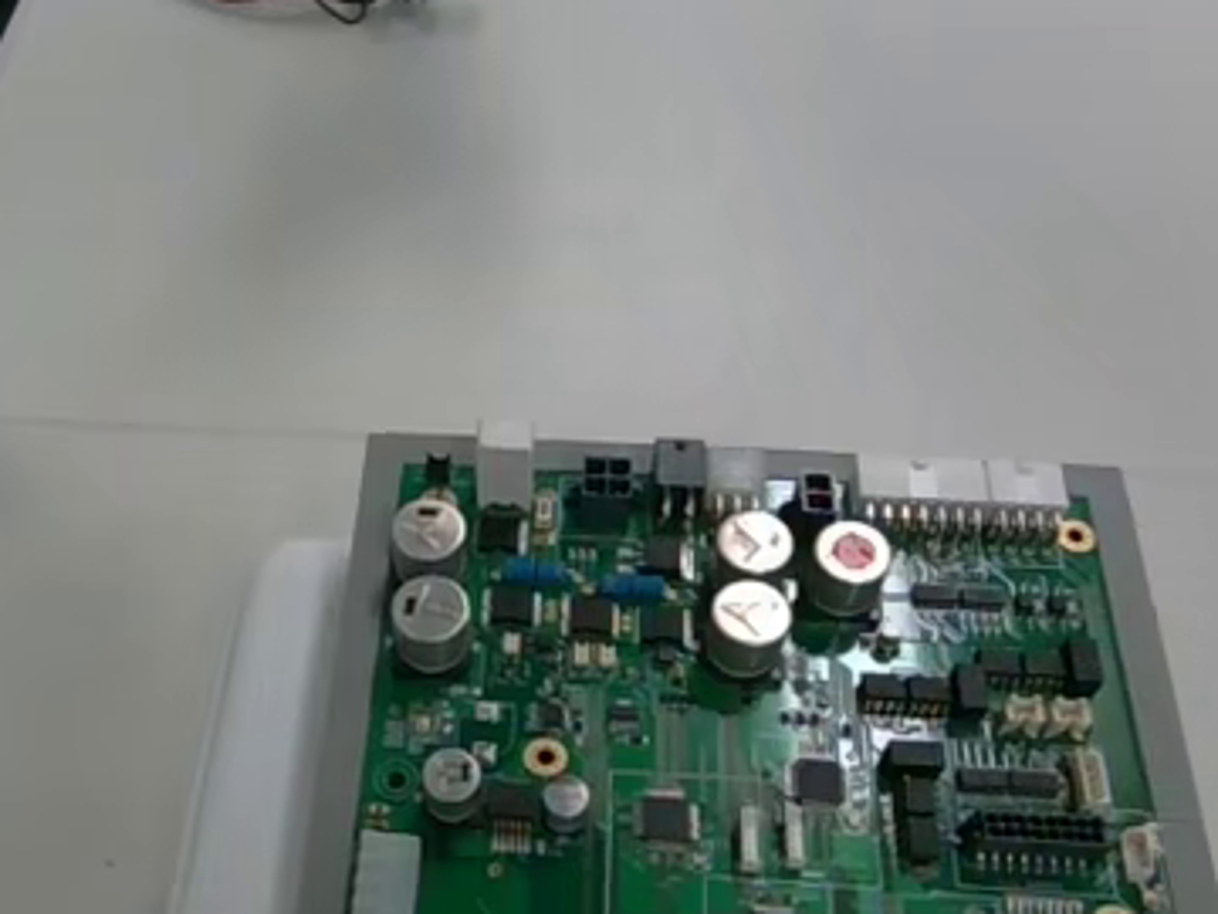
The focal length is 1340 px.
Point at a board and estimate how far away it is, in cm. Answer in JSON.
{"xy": [965, 803], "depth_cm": 28.9}
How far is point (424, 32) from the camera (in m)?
0.698
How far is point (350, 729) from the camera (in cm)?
30.6
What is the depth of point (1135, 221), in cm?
59.5
